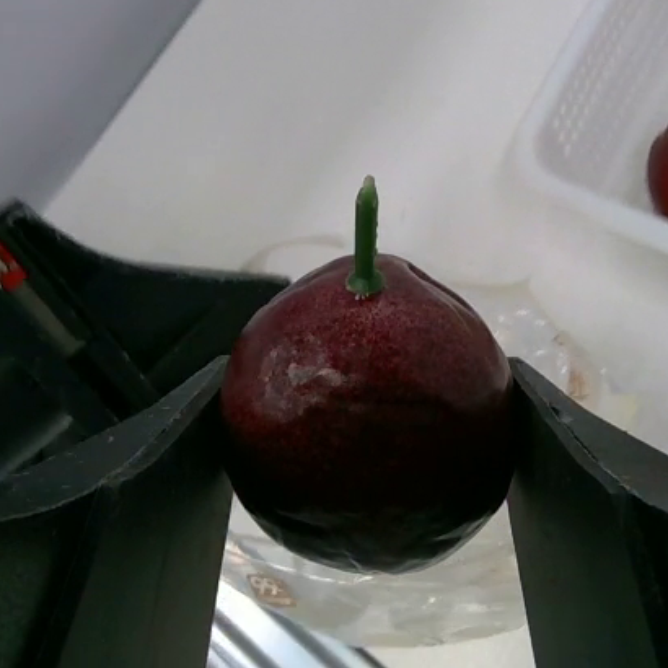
In reality, the dark red apple @ (367,413) is 56 mm wide.
Taking depth into account, the dark red apple @ (367,413) and the stem @ (364,282) are 23 mm apart.
